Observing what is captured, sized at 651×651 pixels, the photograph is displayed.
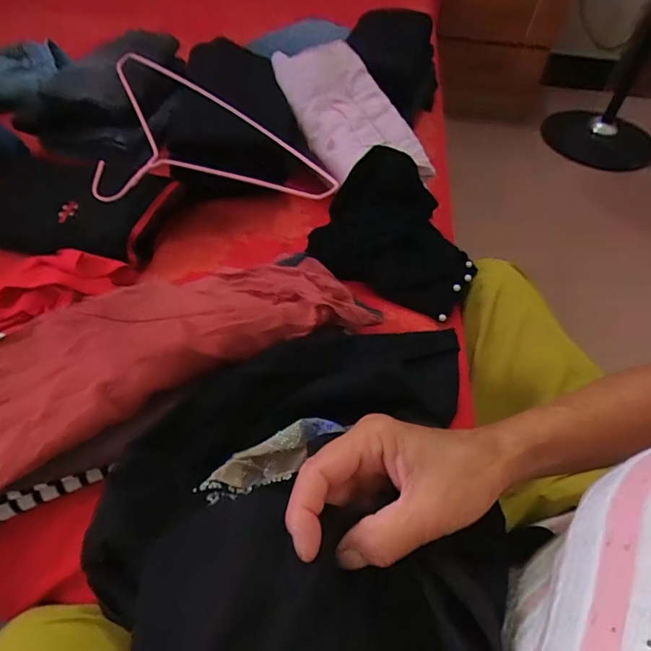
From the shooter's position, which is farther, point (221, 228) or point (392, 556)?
point (221, 228)

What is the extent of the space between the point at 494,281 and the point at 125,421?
432 mm

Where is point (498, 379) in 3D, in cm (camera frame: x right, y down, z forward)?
(18.7, 5.9, 50.0)

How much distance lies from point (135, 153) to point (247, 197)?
0.628 ft

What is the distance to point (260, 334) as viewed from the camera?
0.445 metres

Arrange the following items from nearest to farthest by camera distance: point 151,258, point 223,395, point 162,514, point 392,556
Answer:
point 392,556 < point 162,514 < point 223,395 < point 151,258

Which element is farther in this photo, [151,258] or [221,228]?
[221,228]

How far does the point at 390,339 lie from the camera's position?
0.454 metres

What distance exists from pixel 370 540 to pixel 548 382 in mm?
335

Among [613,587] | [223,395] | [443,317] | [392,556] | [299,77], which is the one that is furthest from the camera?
[299,77]

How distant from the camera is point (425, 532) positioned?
0.769ft

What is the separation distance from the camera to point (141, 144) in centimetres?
68.8

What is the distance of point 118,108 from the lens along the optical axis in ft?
2.111

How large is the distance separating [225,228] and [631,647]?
0.598 m

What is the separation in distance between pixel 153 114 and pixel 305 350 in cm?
56.9

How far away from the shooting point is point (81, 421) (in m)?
0.383

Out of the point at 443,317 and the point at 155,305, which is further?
the point at 443,317

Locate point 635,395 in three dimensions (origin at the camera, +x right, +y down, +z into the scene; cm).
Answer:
(20.6, 4.7, 30.6)

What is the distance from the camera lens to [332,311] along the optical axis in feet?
1.519

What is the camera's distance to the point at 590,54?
1792 millimetres

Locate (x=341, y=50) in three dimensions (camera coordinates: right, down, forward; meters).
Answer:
(0.026, -0.439, 0.737)

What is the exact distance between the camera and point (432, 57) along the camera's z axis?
38.61 inches

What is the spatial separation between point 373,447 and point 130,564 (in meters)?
0.197
